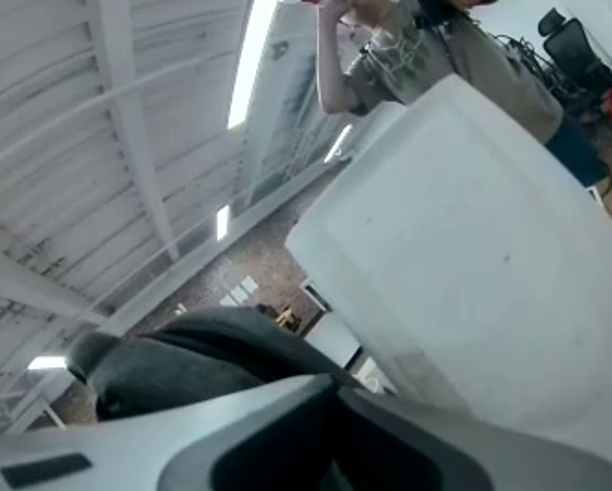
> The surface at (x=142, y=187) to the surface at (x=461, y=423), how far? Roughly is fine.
Approx. 329 centimeters
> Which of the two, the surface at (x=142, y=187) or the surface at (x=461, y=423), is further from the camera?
The surface at (x=142, y=187)
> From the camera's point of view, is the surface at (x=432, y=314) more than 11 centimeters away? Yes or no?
No
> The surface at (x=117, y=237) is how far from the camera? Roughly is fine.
Approx. 341 centimeters
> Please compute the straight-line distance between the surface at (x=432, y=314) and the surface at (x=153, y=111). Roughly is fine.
Approx. 294 centimeters
